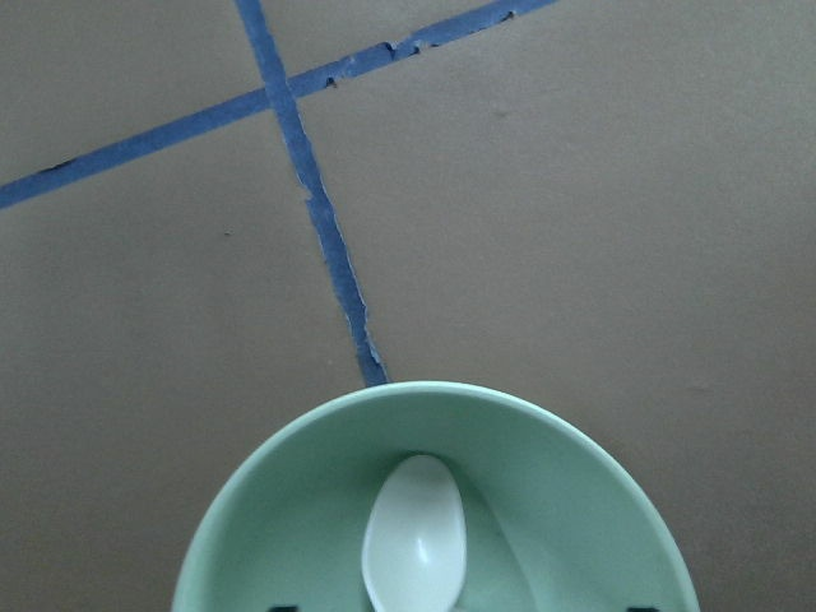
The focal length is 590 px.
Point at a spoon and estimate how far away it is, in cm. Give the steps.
Position in the image: (415, 548)
Endpoints: (365, 533), (464, 533)
Span in pixels = 464 - 365 = 99 px
Physical span ≈ 3.3 cm
Depth = focal length × physical span / span in pixels = 590 × 3.3 / 99 = 19.7 cm
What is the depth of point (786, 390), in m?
0.205
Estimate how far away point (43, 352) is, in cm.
22.8
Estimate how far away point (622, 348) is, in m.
0.211
